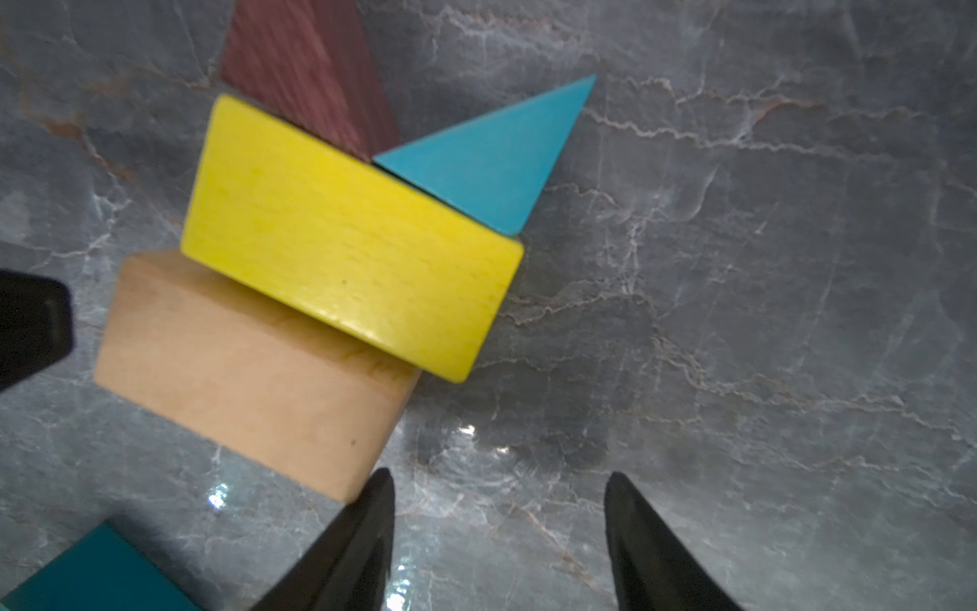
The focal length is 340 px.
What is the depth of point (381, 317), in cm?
6.7
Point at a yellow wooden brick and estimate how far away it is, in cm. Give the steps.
Pixel: (310, 225)
Edge pixels: (198, 171), (496, 314)
Size in pixels = √((496 - 198)² + (314 - 171)²) = 331 px
True size ≈ 5.9 cm
Depth = focal length · true size / size in pixels = 340 · 5.9 / 331 = 6.1 cm
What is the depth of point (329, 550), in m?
0.067
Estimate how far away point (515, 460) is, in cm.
10.5
